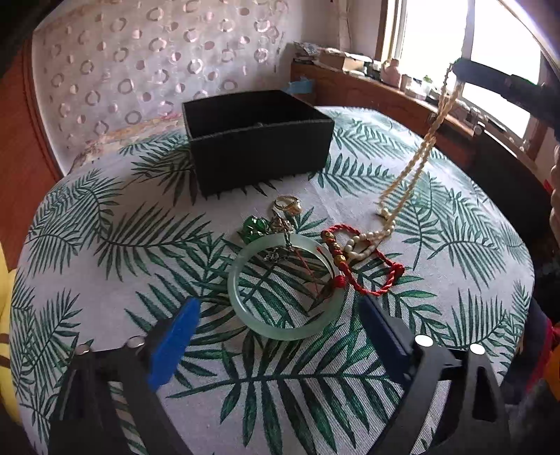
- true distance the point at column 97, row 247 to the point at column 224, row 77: 206.1 cm
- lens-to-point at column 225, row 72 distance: 149.2 cm
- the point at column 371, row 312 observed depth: 8.8 cm
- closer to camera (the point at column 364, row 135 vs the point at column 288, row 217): the point at column 288, row 217
